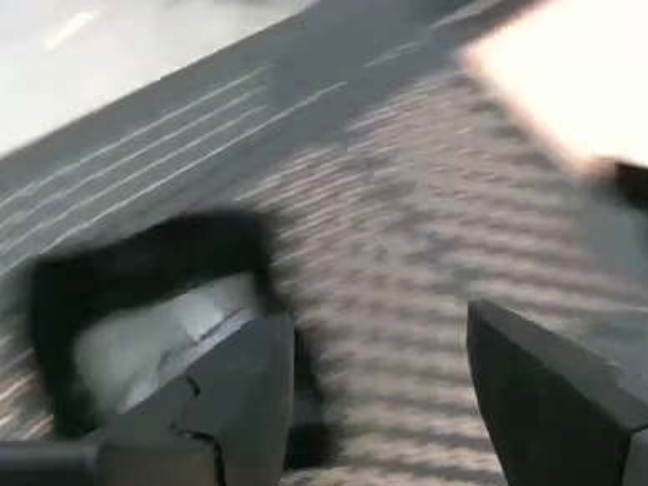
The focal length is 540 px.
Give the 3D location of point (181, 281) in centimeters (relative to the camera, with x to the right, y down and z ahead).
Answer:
(-9.5, 2.5, 36.0)

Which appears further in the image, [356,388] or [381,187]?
[381,187]

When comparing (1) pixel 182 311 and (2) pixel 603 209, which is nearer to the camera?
(1) pixel 182 311

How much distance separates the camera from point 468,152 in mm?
433

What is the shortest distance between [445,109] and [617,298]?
0.198 meters

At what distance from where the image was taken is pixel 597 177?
0.445 meters

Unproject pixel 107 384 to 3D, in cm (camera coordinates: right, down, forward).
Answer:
(-13.1, 8.6, 33.1)

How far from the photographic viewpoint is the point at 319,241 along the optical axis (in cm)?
38.6

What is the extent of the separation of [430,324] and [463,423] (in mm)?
67

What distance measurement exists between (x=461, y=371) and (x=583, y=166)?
21.0cm

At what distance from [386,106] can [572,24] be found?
22.0cm

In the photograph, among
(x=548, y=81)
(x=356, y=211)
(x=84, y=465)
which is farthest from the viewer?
(x=548, y=81)

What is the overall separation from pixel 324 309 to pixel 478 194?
15.5cm

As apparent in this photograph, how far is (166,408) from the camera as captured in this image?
0.215ft

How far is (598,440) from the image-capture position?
62 mm

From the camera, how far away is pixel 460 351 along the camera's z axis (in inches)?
14.74

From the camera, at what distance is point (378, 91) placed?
43.9 cm

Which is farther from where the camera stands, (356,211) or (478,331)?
(356,211)

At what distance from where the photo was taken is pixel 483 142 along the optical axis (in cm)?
43.9

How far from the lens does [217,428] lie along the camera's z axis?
6.1 cm

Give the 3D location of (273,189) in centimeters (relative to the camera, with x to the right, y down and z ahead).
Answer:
(-3.7, -3.9, 39.4)

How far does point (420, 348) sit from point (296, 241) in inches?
4.42

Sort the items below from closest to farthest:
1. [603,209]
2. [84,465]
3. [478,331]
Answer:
[84,465] → [478,331] → [603,209]
